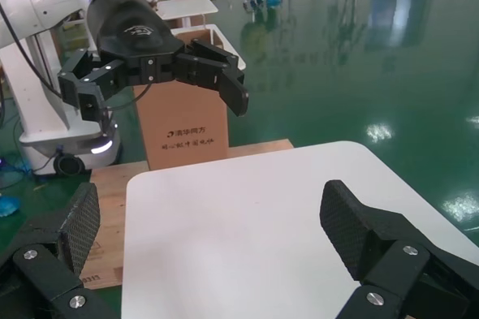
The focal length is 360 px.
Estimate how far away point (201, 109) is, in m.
1.556
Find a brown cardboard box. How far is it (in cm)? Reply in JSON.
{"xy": [182, 109], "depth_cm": 154.7}
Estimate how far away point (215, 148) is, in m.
1.681
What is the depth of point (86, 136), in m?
2.143
